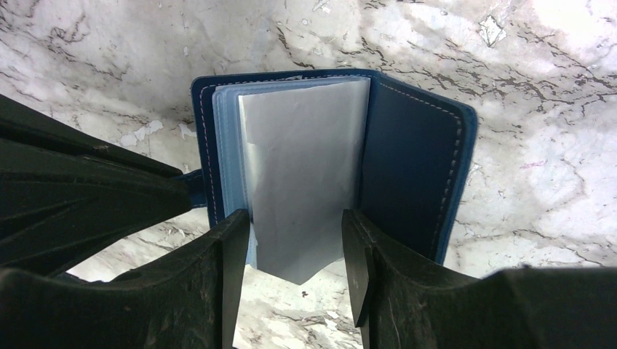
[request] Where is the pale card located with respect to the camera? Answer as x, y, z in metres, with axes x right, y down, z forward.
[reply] -0.005, 0.003, 0.140
